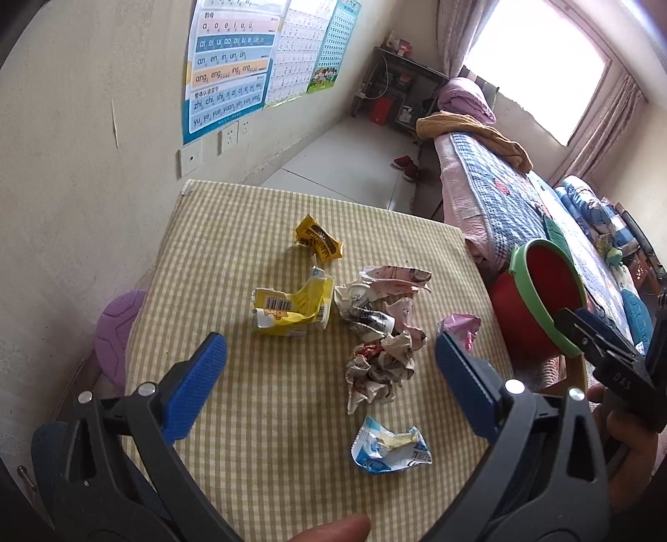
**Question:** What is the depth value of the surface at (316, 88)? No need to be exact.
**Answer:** Around 1.12 meters

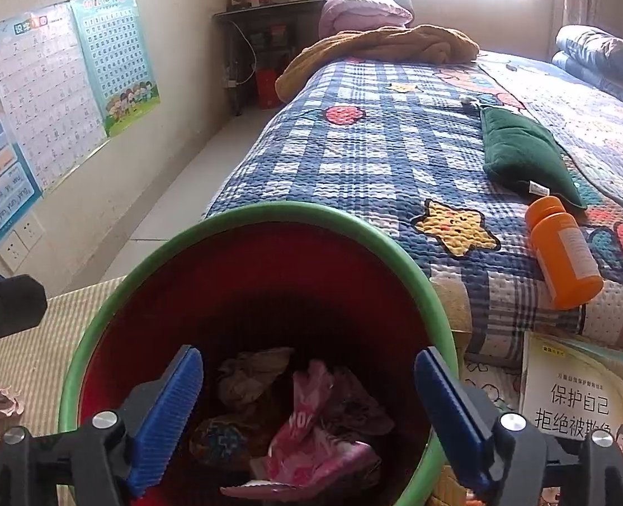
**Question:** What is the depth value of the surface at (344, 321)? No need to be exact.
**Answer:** Around 0.28 meters

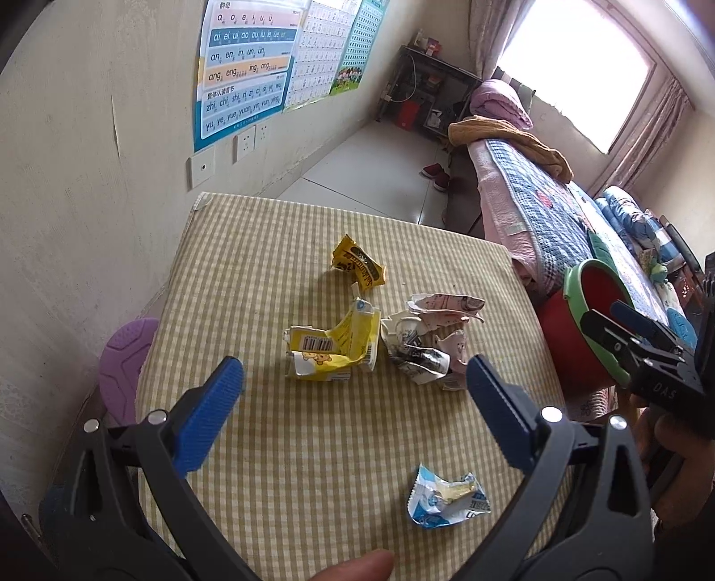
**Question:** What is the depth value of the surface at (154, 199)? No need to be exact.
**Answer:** Around 0.45 meters

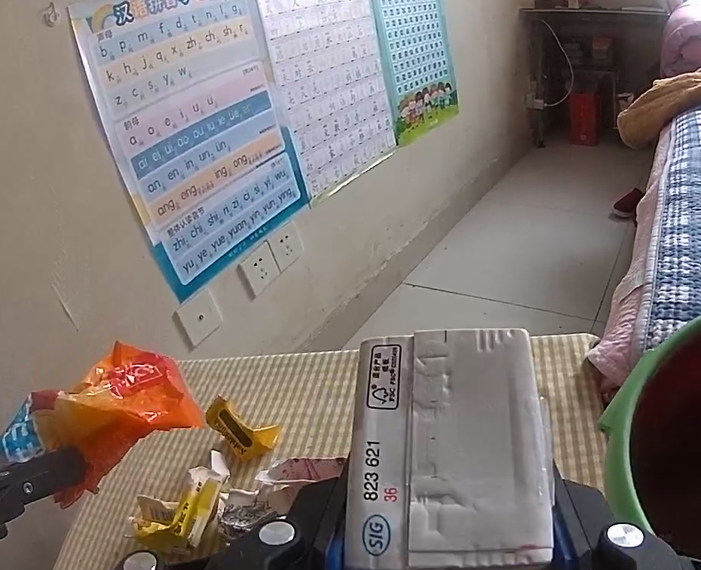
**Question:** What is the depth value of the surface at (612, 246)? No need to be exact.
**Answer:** Around 1.30 meters

